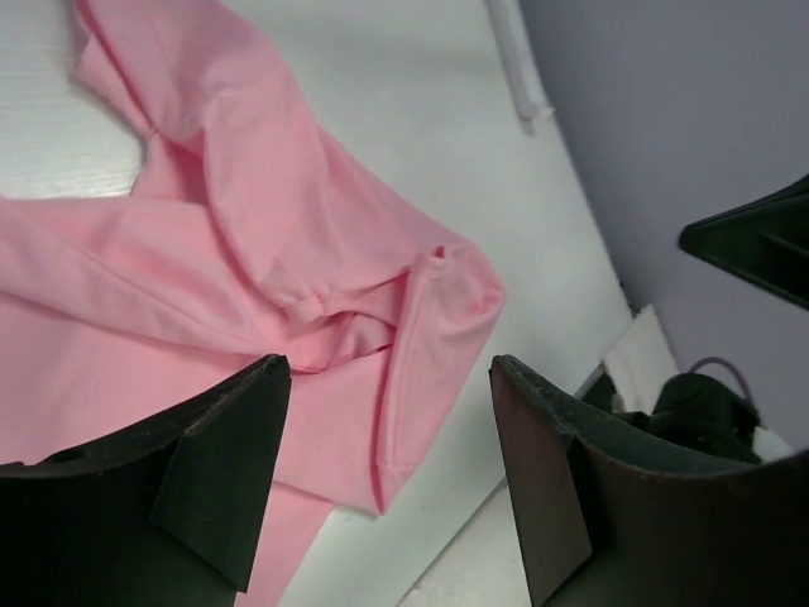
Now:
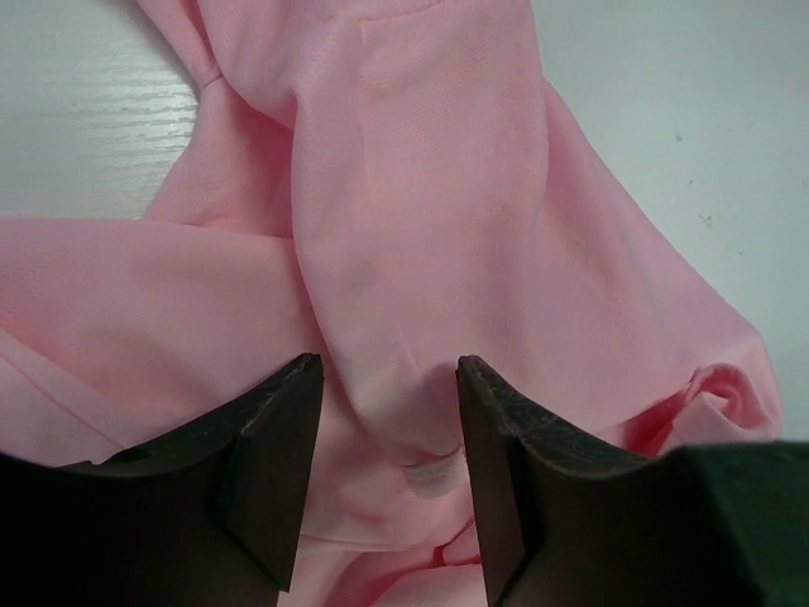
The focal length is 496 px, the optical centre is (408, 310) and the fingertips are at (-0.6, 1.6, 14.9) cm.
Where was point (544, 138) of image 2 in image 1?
[323, 152]
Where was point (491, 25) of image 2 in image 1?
[284, 99]
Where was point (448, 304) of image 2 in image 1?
[292, 229]
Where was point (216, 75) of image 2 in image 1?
[154, 130]
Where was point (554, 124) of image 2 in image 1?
[327, 146]
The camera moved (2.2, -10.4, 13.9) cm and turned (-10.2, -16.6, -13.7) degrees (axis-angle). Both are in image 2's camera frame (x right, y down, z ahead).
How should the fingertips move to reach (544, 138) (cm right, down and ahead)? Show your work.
In image 1: (323, 152)
Lens distortion: small
Corrected for the turn = (323, 152) rotated by (10.2, 16.6, 13.7) degrees = (520, 48)
Disparity in y = 48 - 138 = -90 px
Pixels from centre = 48 - 310 = -262 px
Depth = (focal length * move down - pixels from centre * move ahead) / disparity = (496 * (-10.4) - (-262) * 13.9) / (-90) = (-5158.4 - (-3641.8)) / (-90) = -1516.6 / (-90) = 16.9 cm
Right of the camera = (x - centre x) * depth / focal length = (544 - 408) * 16.9 / 496 = 4.6 cm
Down from the camera = (y - centre y) * depth / focal length = (138 - 310) * 16.9 / 496 = -5.9 cm
Offset = (right, down, depth) - fingertips = (4.6, -5.9, 16.9) - (-0.6, 1.6, 14.9) = (5.2, -7.5, 2.0) cm
Between the fingers? no
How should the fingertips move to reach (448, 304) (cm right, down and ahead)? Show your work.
In image 1: (292, 229)
Lens distortion: small
Corrected for the turn = (292, 229) rotated by (10.2, 16.6, 13.7) degrees = (469, 128)
Disparity in y = 128 - 304 = -176 px
Pixels from centre = 128 - 310 = -182 px
Depth = (focal length * move down - pixels from centre * move ahead) / disparity = (496 * (-10.4) - (-182) * 13.9) / (-176) = (-5158.4 - (-2529.8)) / (-176) = -2628.6 / (-176) = 14.9 cm
Right of the camera = (x - centre x) * depth / focal length = (448 - 408) * 14.9 / 496 = 1.2 cm
Down from the camera = (y - centre y) * depth / focal length = (304 - 310) * 14.9 / 496 = -0.2 cm
Offset = (right, down, depth) - fingertips = (1.2, -0.2, 14.9) - (-0.6, 1.6, 14.9) = (1.8, -1.8, 0.0) cm
Between the fingers? maybe
